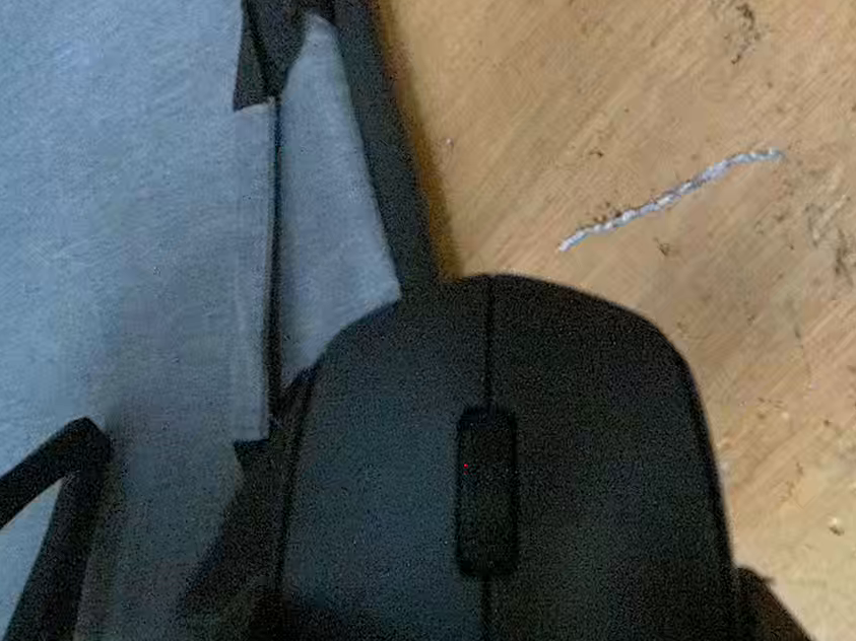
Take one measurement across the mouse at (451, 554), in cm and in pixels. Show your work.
Real size ≈ 5.2 cm
Opposite edges: (275, 554), (730, 554)
Size in pixels = 730 - 275 = 455 px
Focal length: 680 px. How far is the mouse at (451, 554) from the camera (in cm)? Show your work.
Distance = focal length · real size / size in pixels = 680 · 5.2 / 455 = 7.8 cm
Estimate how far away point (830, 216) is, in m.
0.165
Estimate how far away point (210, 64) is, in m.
0.241
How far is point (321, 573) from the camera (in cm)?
7.7
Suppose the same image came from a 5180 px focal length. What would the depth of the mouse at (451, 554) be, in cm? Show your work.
Distance = focal length · real size / size in pixels = 5180 · 5.2 / 455 = 59.2 cm
